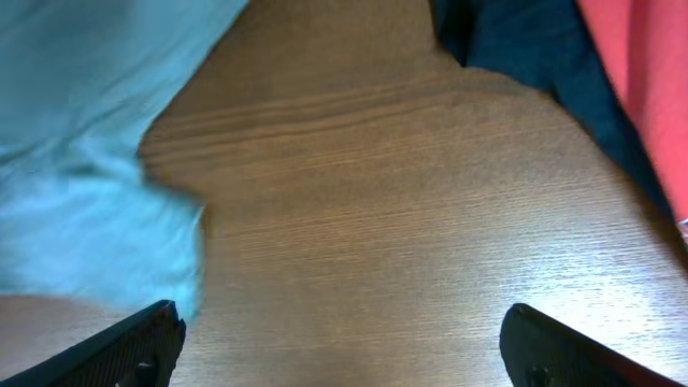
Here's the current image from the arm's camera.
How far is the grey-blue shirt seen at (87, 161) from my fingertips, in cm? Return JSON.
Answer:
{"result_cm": 30.4}
